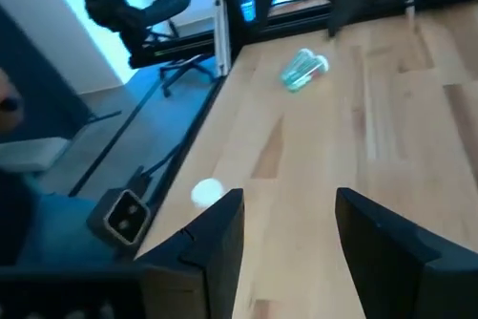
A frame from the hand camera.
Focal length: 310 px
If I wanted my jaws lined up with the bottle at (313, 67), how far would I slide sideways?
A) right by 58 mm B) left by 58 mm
A)
